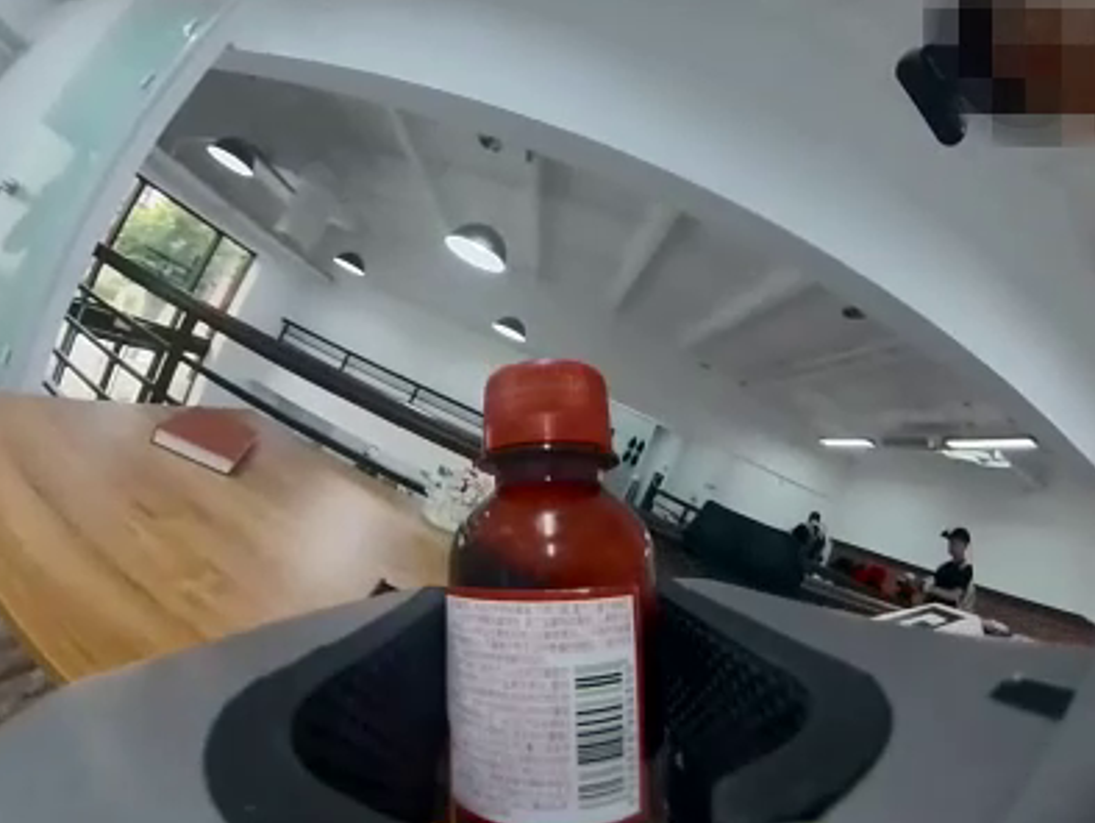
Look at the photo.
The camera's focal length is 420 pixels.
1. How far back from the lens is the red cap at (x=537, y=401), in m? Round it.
0.09 m.
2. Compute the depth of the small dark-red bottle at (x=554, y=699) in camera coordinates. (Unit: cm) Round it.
7 cm.
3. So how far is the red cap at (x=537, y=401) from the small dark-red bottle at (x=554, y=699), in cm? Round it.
6 cm.
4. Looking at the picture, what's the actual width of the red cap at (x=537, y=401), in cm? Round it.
2 cm.
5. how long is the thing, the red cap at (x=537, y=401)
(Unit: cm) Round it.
3 cm.
